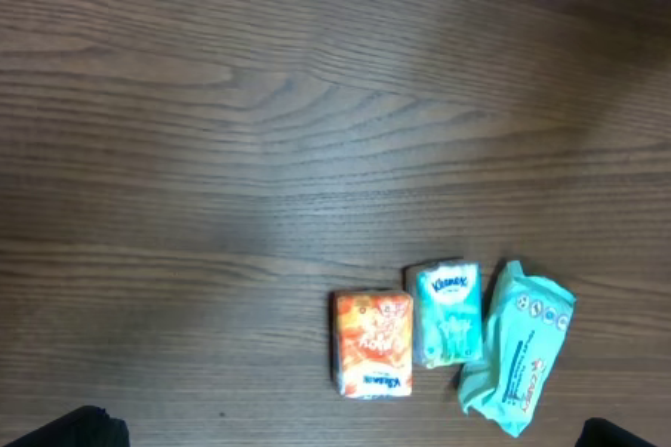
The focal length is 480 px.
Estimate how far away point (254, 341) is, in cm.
34.1
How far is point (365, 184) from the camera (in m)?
0.34
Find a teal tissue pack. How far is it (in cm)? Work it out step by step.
Location: (442, 281)
Edges: (441, 262), (452, 363)
Span in the image = sqrt((452 - 441)^2 + (363 - 262)^2) = 102 px
Actual span: about 7.5 cm
Depth = focal length * actual span / span in the image = 480 * 7.5 / 102 = 35.3 cm
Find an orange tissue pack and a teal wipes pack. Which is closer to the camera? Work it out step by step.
Orange tissue pack: at (372, 313), depth: about 32.8 cm
Teal wipes pack: at (531, 305), depth: about 36.8 cm
Depths: 32.8 < 36.8
Answer: orange tissue pack
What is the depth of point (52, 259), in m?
0.30
